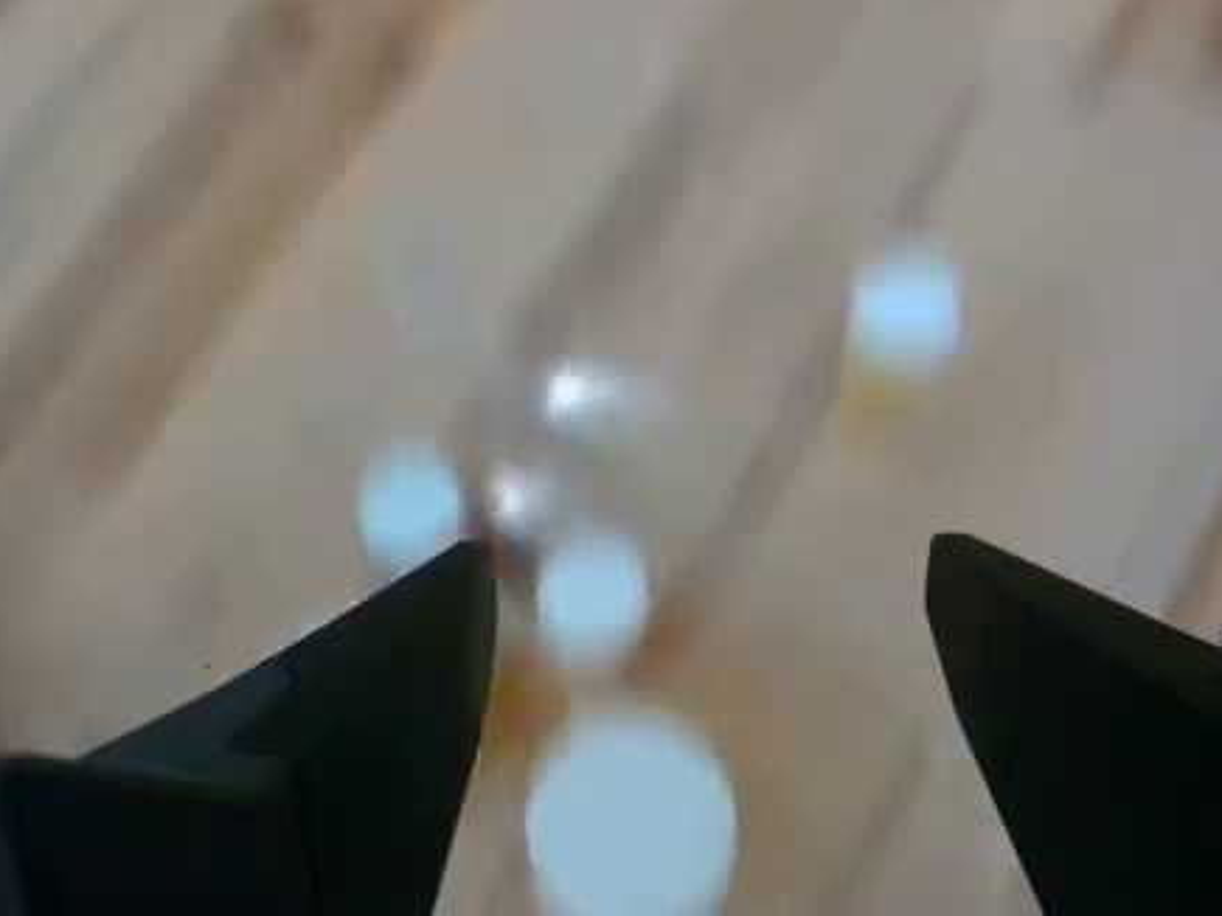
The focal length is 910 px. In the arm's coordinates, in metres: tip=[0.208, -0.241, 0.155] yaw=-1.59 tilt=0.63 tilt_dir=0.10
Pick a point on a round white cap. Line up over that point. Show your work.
Round white cap: at (594, 602)
Spot straight below the gripper: (706, 638)
Offset right in the image: about -0.026 m
Offset up in the image: about 0.005 m
Image right, in the arm's axes = (cos(yaw), sin(yaw)) = (cos(-1.59), sin(-1.59)) = (-0.019, -1.000)
Image up, in the arm's axes = (-sin(yaw), cos(yaw)) = (1.000, -0.019)
Move = offset right * image right + offset up * image up = -0.026 * (-0.019, -1.000) + 0.005 * (1.000, -0.019) = (0.005, 0.026) m
Target = tip + move = (0.208, -0.241) + (0.005, 0.026) = (0.213, -0.215) m
Distance to move = sqrt(0.005^2 + 0.026^2) = 0.026 m
Lined up before the move (within 0.02 m)? 0.026 >= 0.02, so no
